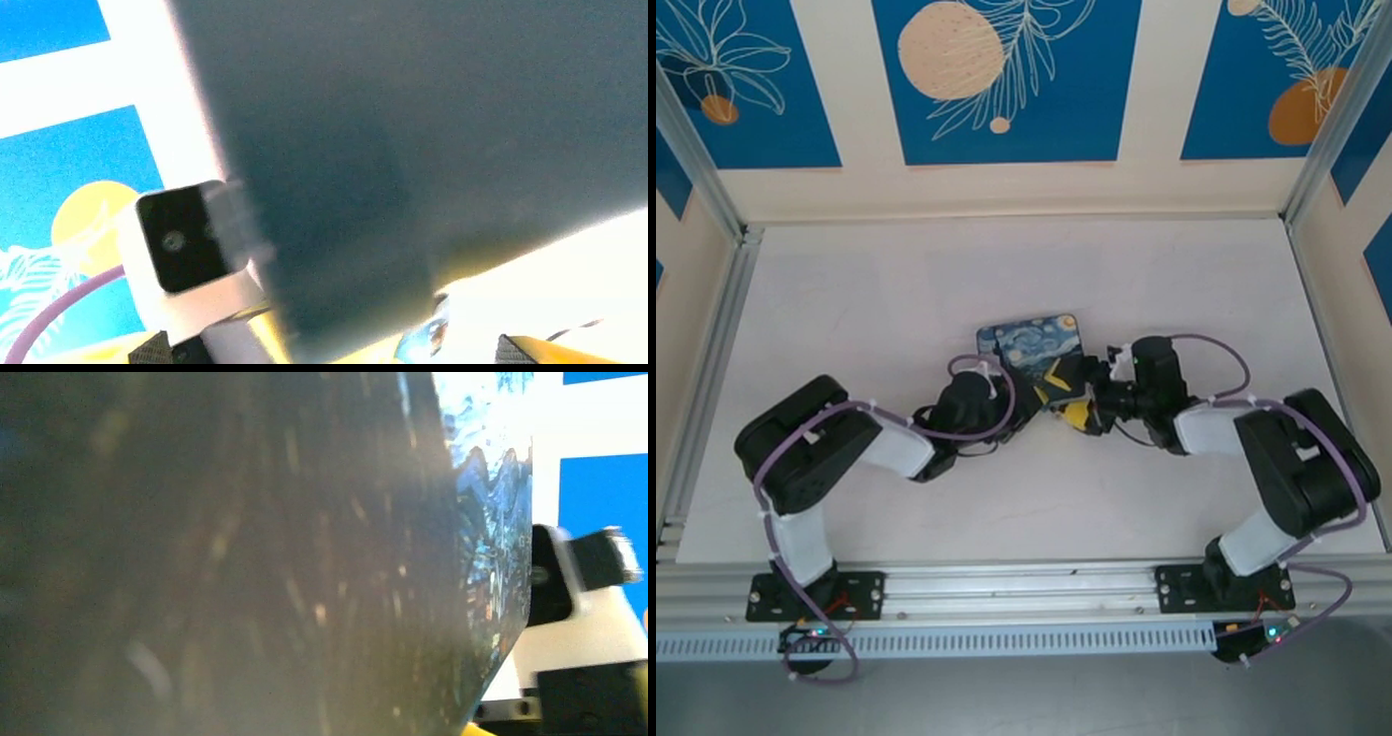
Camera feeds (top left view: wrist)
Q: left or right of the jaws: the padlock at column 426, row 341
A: The padlock at column 426, row 341? right.
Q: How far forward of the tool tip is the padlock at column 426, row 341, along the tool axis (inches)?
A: Around 0.6 inches to go.
